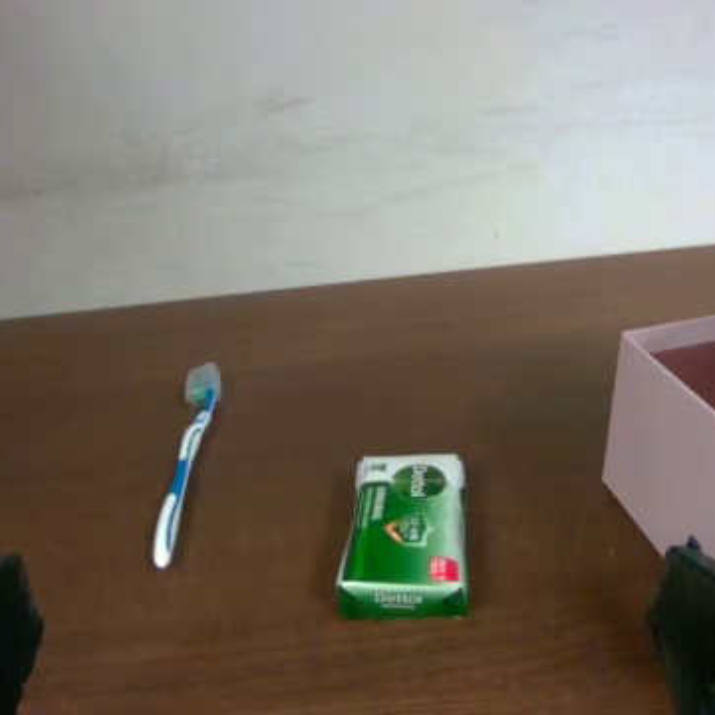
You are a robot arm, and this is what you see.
Hey, how wide's the green packet at x=402, y=569?
Options: 10 centimetres | 5 centimetres | 3 centimetres
5 centimetres
